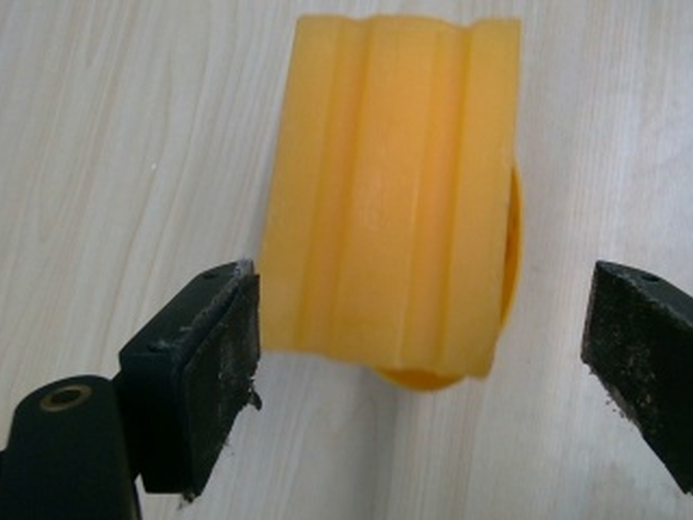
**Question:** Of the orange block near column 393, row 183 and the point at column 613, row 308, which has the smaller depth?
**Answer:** The point at column 613, row 308

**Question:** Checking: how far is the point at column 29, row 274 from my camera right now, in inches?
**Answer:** Around 10.0 in

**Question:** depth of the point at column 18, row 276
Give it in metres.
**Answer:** Around 0.254 m

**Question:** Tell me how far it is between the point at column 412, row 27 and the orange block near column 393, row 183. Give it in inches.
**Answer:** Around 1.9 in

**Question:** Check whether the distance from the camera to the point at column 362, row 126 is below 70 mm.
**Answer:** No

